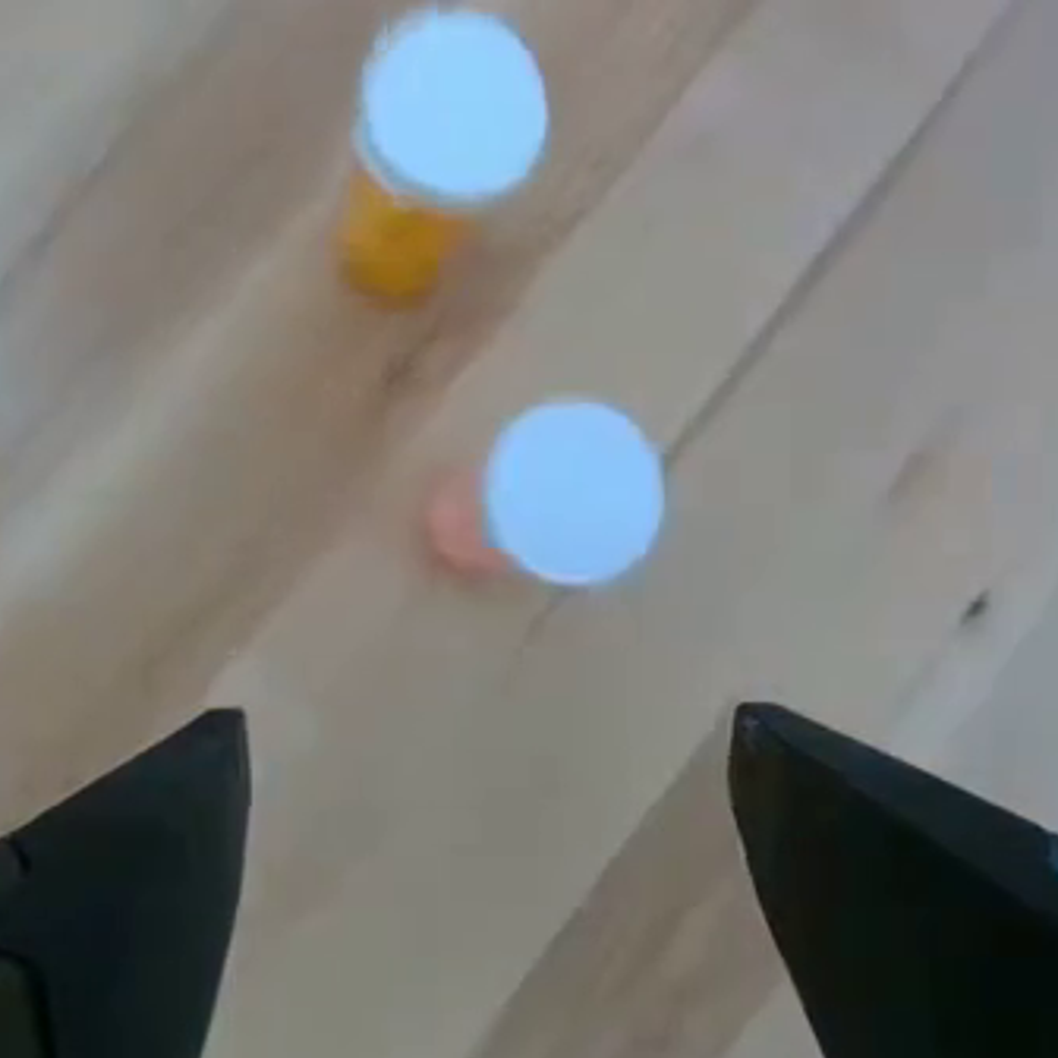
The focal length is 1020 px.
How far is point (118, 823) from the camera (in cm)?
7.7
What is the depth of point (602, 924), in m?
0.207
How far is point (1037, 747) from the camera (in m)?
0.224
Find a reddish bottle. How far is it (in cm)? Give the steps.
Pixel: (546, 502)
Endpoints: (537, 577), (553, 402)
Size in the image = √((553 - 537)² + (577 - 402)²) = 176 px
Real size ≈ 2.4 cm
Depth = focal length × real size / size in the image = 1020 × 2.4 / 176 = 13.9 cm
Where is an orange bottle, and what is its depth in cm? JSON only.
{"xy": [420, 174], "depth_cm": 13.8}
